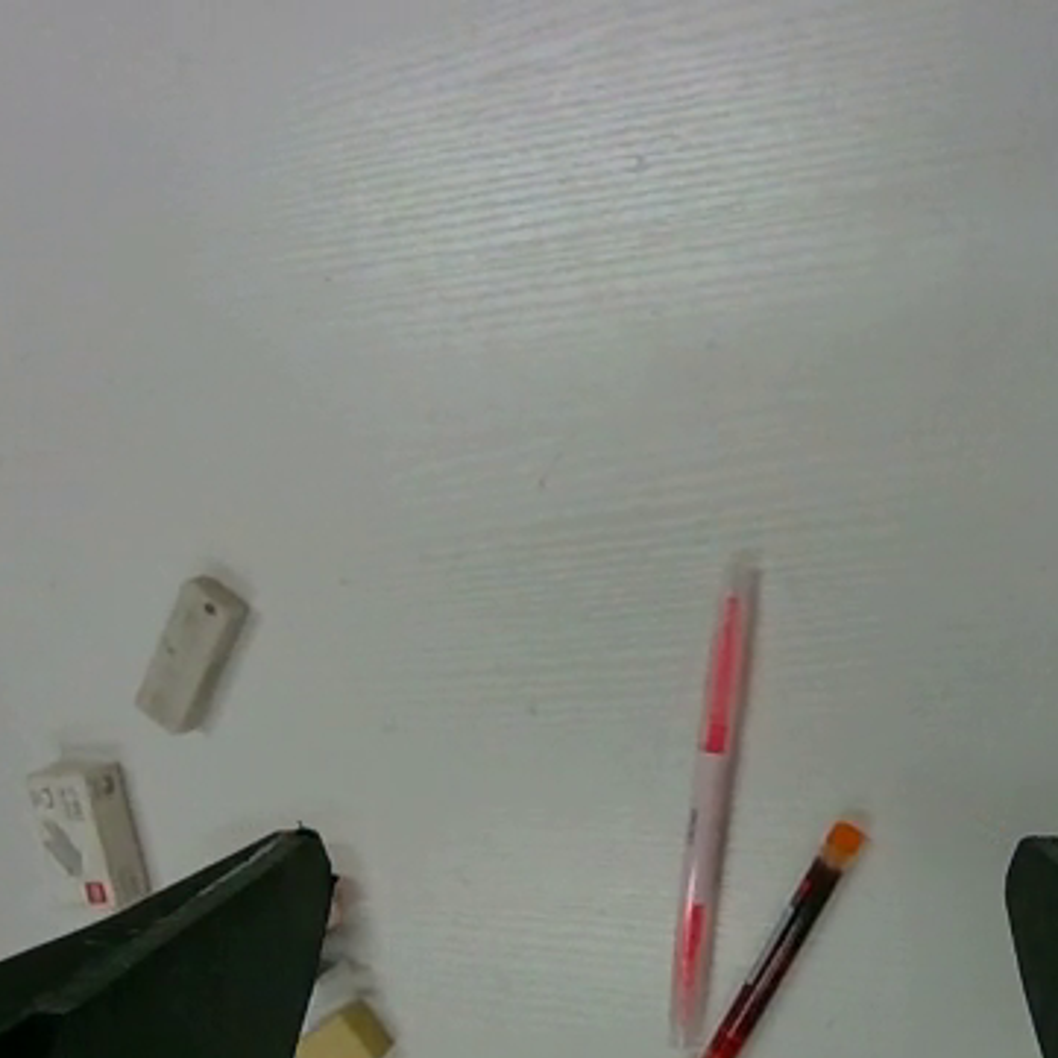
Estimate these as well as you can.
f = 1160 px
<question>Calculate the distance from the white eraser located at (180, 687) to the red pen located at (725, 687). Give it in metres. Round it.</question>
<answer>The white eraser located at (180, 687) and the red pen located at (725, 687) sit about 0.19m from each other.</answer>
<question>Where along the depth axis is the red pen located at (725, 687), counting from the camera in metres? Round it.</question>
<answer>In this image, the depth of the red pen located at (725, 687) is roughly 0.33m.</answer>
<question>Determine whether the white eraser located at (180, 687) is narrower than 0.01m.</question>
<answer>No</answer>
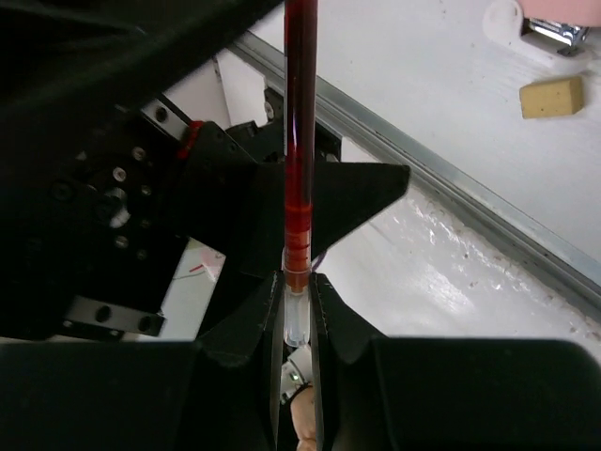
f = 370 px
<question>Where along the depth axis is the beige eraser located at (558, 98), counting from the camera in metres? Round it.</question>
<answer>In this image, the depth of the beige eraser located at (558, 98) is roughly 0.23m.</answer>
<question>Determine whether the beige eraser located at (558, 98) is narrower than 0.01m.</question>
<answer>No</answer>
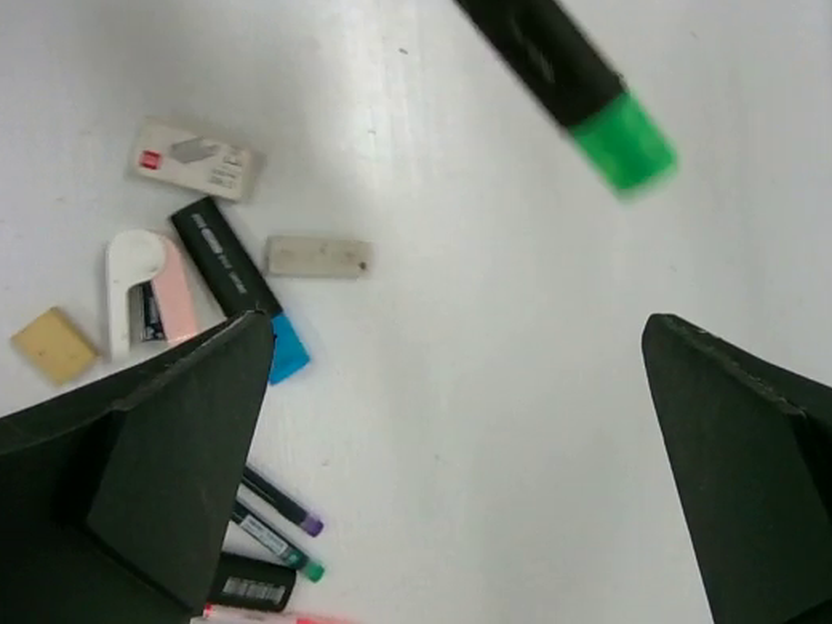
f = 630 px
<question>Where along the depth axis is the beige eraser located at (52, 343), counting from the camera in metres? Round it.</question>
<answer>In this image, the depth of the beige eraser located at (52, 343) is roughly 0.30m.</answer>
